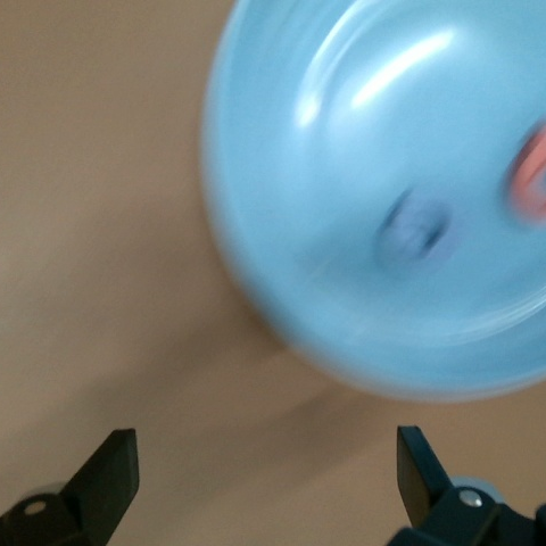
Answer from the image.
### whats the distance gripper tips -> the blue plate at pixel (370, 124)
127 millimeters away.

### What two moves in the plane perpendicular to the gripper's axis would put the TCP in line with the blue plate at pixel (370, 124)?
The gripper should go 41 millimeters right and 118 millimeters up.

